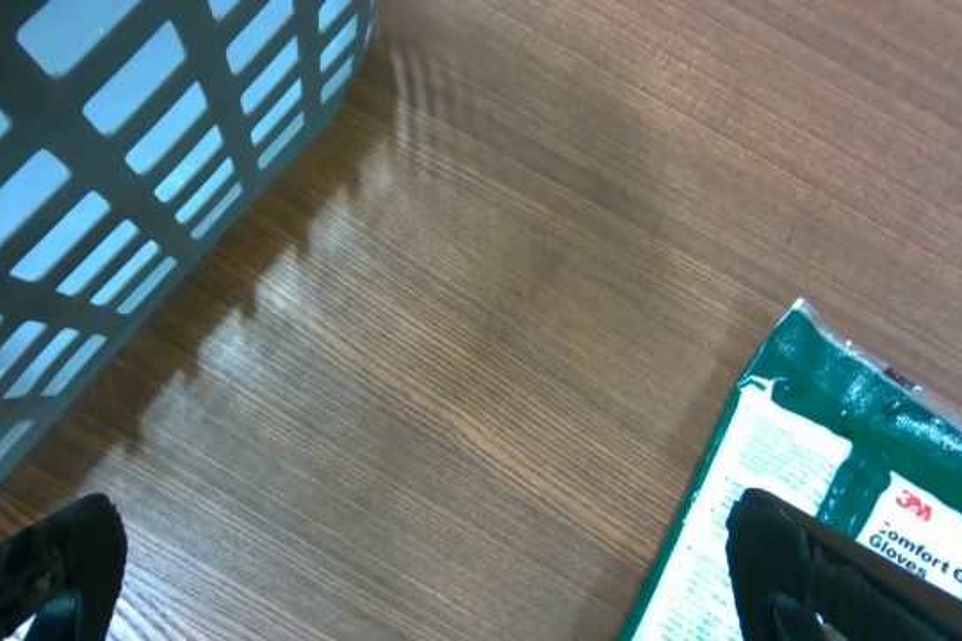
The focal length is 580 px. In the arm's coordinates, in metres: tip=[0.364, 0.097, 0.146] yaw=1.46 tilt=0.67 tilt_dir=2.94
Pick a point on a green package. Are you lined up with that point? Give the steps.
Green package: at (839, 437)
Where the gripper would land if it went straight down: (399, 476)
Gap right in the image: about 0.196 m
Gap up in the image: about 0.018 m
Image right, in the arm's axes = (cos(yaw), sin(yaw)) = (cos(1.46), sin(1.46)) = (0.111, 0.994)
Image up, in the arm's axes = (-sin(yaw), cos(yaw)) = (-0.994, 0.111)
Move = gap right * image right + gap up * image up = 0.196 * (0.111, 0.994) + 0.018 * (-0.994, 0.111) = (0.004, 0.197) m
Target = tip + move = (0.364, 0.097) + (0.004, 0.197) = (0.368, 0.294) m
Length of the move = sqrt(0.004^2 + 0.197^2) = 0.197 m
Lined up (within 0.02 m)? 0.197 >= 0.02, so no
